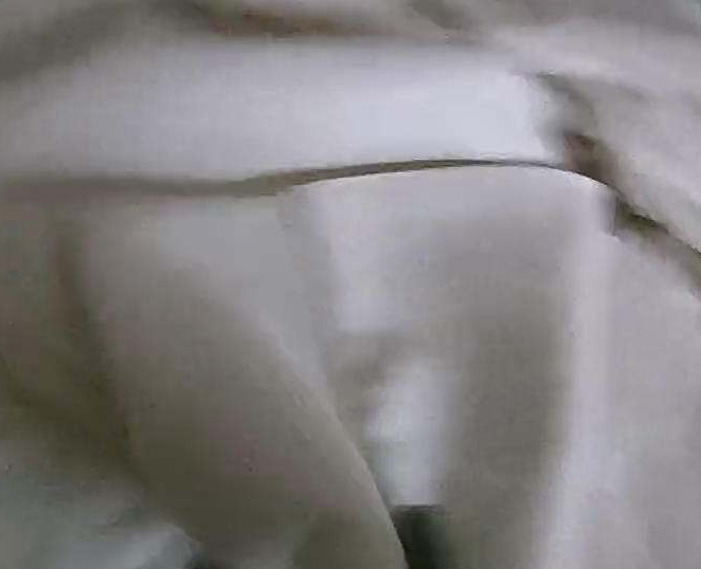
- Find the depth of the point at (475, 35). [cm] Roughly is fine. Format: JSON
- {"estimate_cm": 23}
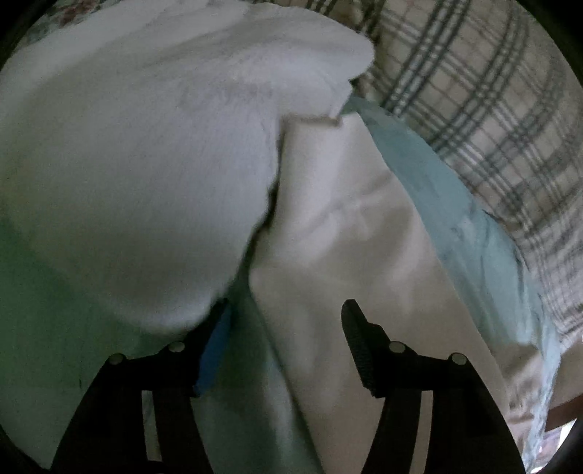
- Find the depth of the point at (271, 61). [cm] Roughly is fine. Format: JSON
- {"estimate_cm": 10}
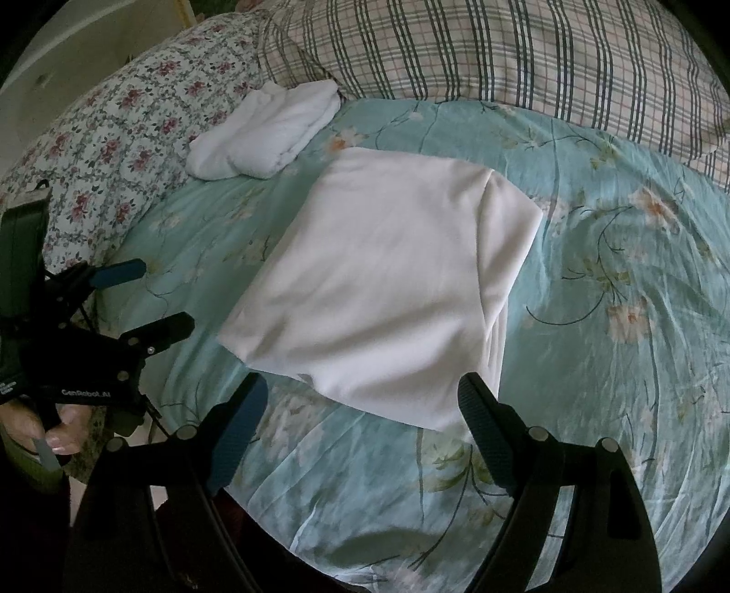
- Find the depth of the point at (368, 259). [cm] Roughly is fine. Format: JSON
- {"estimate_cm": 25}
